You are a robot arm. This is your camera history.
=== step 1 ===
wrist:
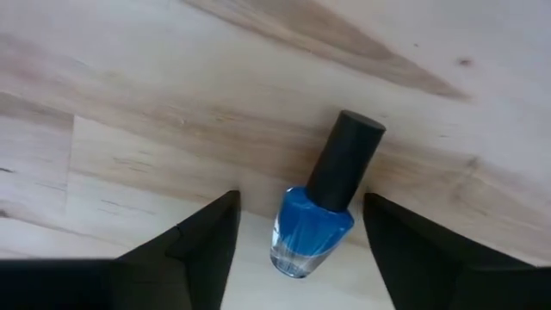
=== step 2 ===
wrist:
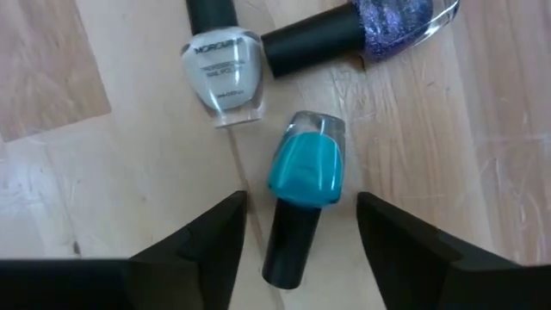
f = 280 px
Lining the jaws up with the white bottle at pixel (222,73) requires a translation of 0.03 m left and 0.05 m up.
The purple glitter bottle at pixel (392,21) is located 0.07 m from the end effector's fingertips.
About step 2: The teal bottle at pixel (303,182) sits 0.03 m from the gripper's fingertips.
